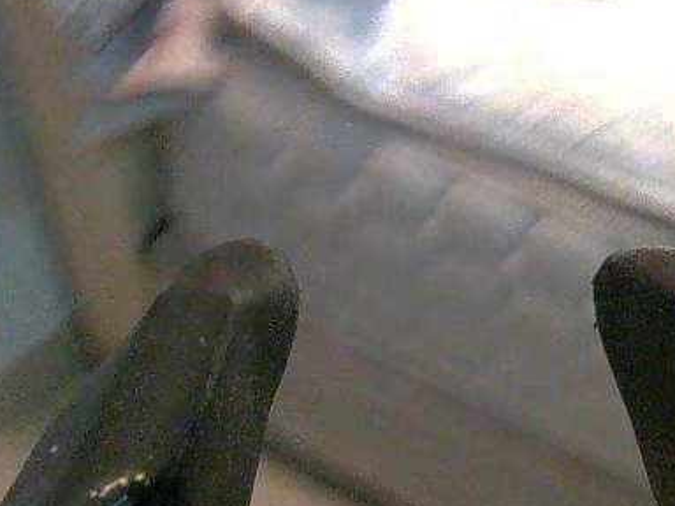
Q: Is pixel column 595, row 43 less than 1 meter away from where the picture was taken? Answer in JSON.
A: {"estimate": true}
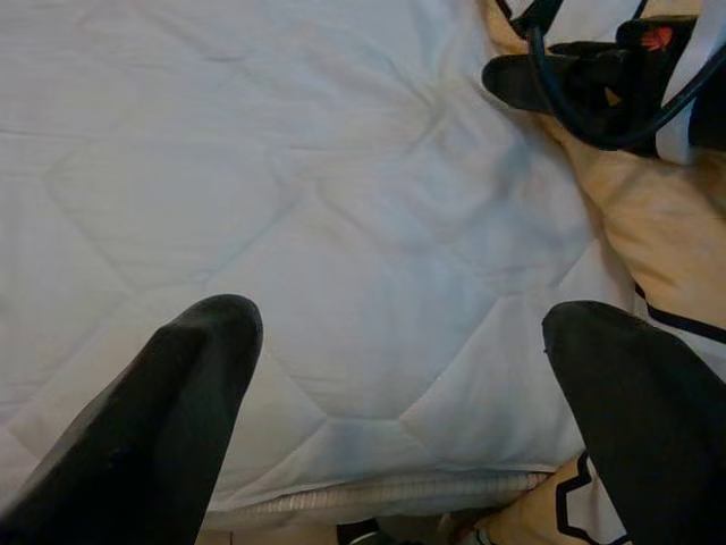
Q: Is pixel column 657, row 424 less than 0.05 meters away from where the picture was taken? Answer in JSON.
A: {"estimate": false}
